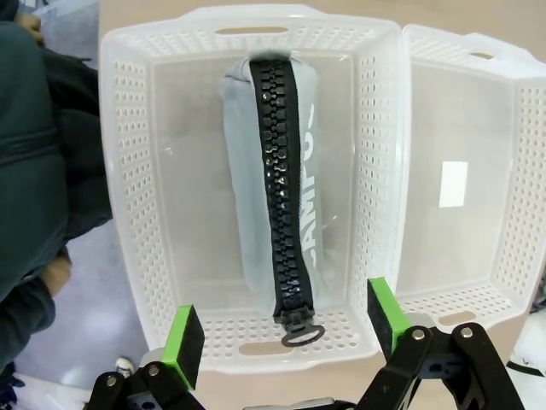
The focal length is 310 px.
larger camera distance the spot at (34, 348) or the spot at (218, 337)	The spot at (34, 348).
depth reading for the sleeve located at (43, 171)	252mm.
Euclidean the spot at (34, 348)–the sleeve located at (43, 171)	1930mm.
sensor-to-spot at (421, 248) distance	317mm.
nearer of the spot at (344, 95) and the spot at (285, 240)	The spot at (285, 240).
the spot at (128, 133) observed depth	216mm.
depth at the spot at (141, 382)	91mm.
